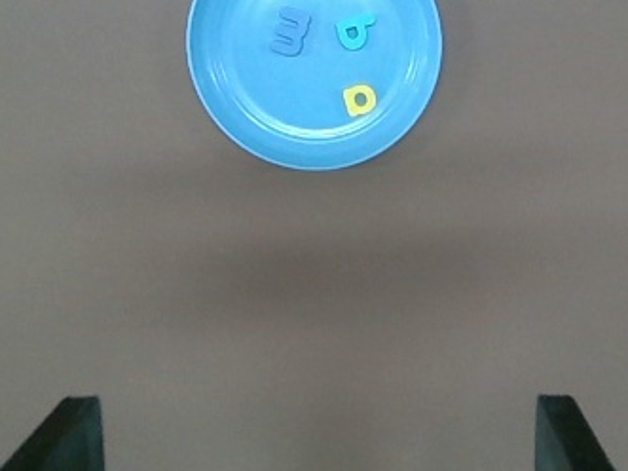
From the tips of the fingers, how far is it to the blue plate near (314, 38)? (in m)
0.447
